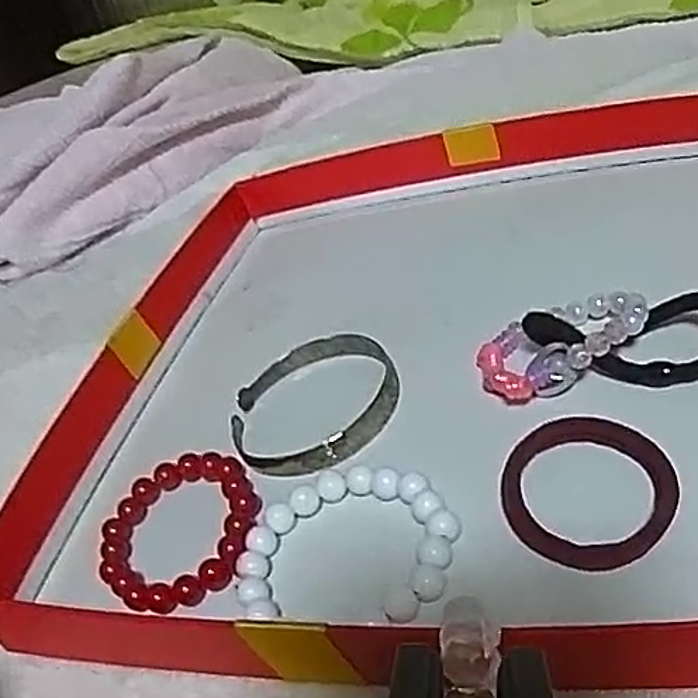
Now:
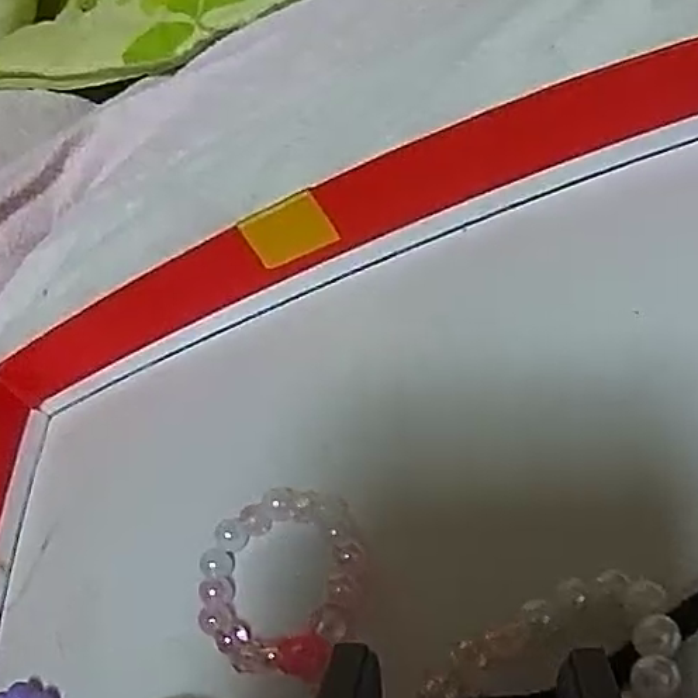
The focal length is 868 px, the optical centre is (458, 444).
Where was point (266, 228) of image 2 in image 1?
[458, 140]
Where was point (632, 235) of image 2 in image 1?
[670, 183]
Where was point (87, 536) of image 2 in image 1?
[287, 279]
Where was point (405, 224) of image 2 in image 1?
[545, 159]
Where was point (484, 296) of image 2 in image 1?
[579, 196]
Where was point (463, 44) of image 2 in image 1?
[597, 88]
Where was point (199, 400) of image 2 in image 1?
[386, 222]
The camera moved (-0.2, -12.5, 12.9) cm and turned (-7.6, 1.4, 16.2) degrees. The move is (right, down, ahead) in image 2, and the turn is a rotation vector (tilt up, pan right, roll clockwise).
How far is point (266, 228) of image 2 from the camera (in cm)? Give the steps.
In image 1: (458, 140)
Lens distortion: too large to triangulate
Estimated depth ≈ 23.9 cm
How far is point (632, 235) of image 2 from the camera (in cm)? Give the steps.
In image 1: (670, 183)
Lens distortion: too large to triangulate
Estimated depth ≈ 20.4 cm
